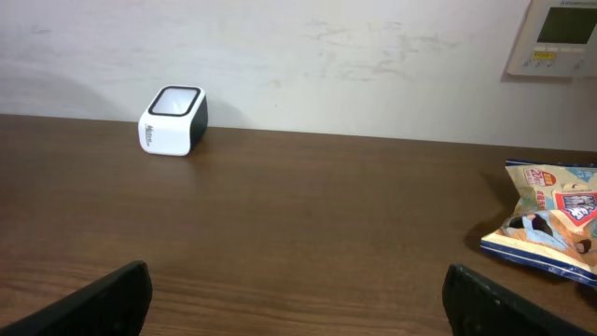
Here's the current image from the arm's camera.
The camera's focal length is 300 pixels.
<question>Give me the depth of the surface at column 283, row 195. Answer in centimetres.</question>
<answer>42.8</answer>
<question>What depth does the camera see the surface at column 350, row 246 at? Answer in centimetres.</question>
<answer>34.6</answer>
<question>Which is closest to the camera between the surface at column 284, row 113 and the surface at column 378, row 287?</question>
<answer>surface at column 378, row 287</answer>
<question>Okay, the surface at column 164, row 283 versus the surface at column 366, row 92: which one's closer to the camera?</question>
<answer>surface at column 164, row 283</answer>
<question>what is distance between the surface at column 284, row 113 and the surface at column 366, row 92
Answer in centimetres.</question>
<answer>16.5</answer>
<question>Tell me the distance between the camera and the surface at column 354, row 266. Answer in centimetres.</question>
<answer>32.0</answer>
